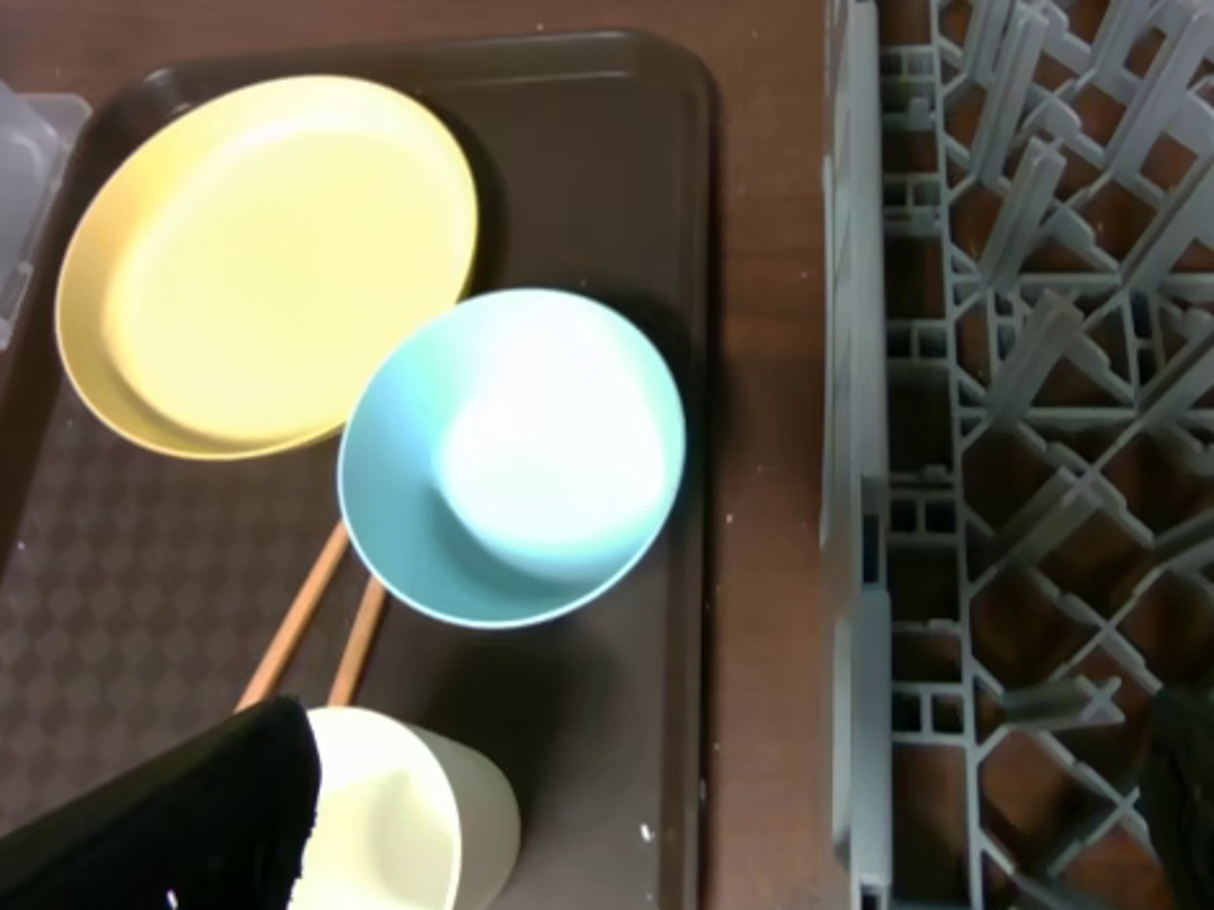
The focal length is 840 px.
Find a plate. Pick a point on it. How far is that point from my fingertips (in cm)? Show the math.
Where the fingertips would meet: at (709, 767), depth: about 9.5 cm
Plate: at (269, 259), depth: about 36.9 cm
Forward = object depth - fingertip depth = 36.9 - 9.5 = 27.4 cm
Right of the fingertips: about -19.6 cm
Down from the fingertips: about -12.4 cm
Total distance = sqrt(forward^2 + right^2 + down^2) = sqrt(27.4^2 + (-19.6)^2 + (-12.4)^2) = 35.9 cm
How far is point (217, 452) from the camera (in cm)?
32.8
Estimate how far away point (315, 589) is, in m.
0.314
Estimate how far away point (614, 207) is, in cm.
36.3
